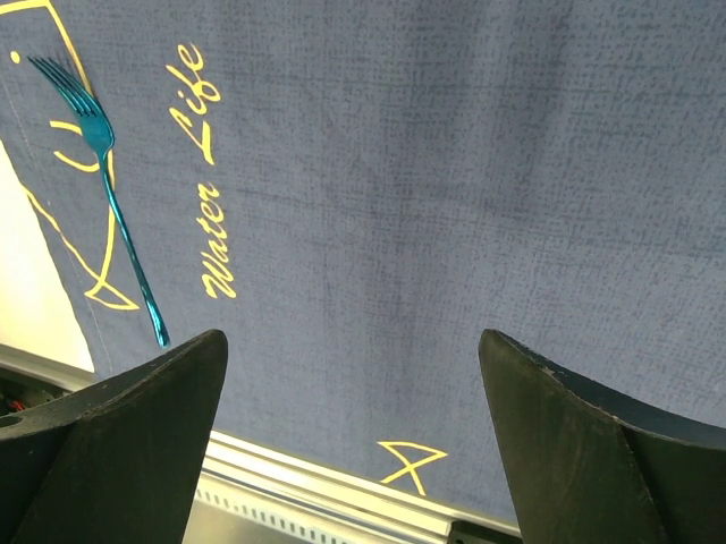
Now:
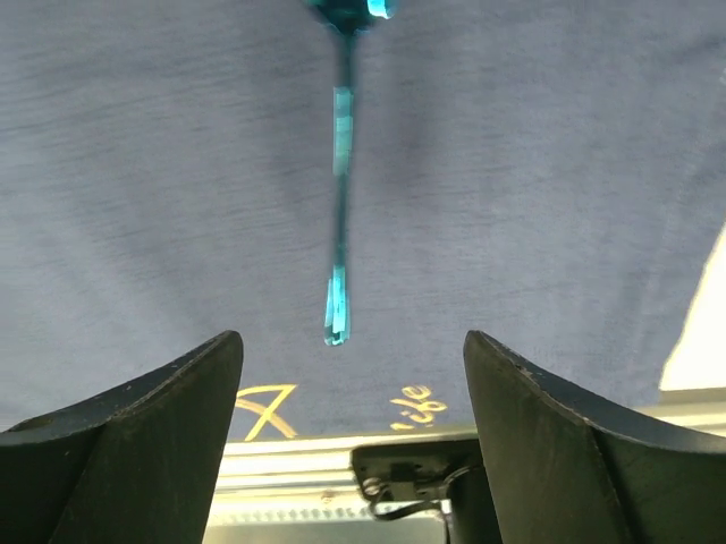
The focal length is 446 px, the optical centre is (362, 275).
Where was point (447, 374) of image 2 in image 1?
hidden
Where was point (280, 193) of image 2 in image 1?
[537, 316]
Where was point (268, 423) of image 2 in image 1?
[408, 475]
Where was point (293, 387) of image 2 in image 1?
[444, 454]
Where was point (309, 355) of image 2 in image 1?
[480, 436]
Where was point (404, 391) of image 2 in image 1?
hidden
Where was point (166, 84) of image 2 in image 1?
[497, 222]
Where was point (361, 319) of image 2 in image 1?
hidden
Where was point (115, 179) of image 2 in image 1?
[415, 265]
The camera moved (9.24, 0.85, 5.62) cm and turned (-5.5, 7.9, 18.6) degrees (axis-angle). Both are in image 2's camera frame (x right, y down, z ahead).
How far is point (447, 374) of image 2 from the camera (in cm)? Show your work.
In image 1: hidden, so can't triangulate
Estimated depth ≈ 26.1 cm
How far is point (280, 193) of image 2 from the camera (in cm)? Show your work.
In image 1: (537, 316)
Lens distortion: small
With the camera's turn undone = (537, 316) rotated by (5.5, -7.9, -18.6) degrees = (467, 227)
Disparity in x = 467 - 280 = 187 px
Pixels from centre = 467 - 362 = 105 px
Depth = (focal length * move right - pixels from centre * move ahead) / disparity = (446 * 9.24 - 105 * 5.62) / 187 = (4121.04 - 590.1) / 187 = 3530.94 / 187 = 18.9 cm
